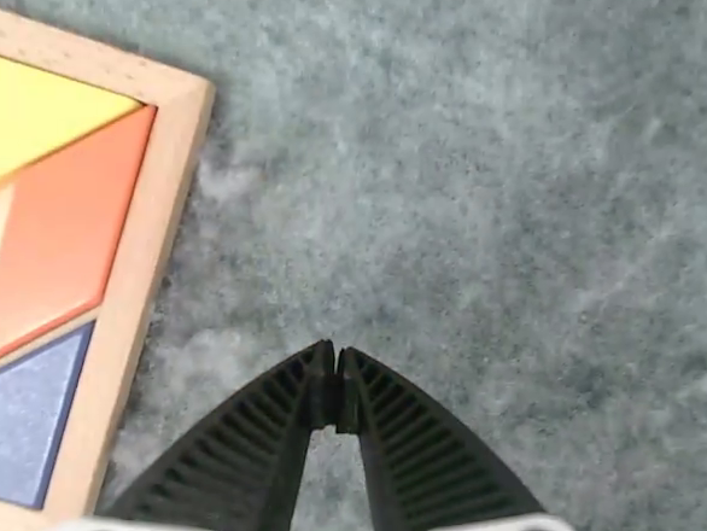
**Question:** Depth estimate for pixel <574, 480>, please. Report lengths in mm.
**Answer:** Somewhere near 149 millimeters.

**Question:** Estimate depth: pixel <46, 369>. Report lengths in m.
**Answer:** I'd say 0.134 meters.

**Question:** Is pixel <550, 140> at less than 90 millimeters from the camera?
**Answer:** No.

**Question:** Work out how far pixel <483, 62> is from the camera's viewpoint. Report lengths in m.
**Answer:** Maybe 0.143 meters.

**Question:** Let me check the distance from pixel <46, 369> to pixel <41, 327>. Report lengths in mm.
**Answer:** roughly 10 millimeters

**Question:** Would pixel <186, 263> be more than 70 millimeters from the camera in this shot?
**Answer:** Yes.

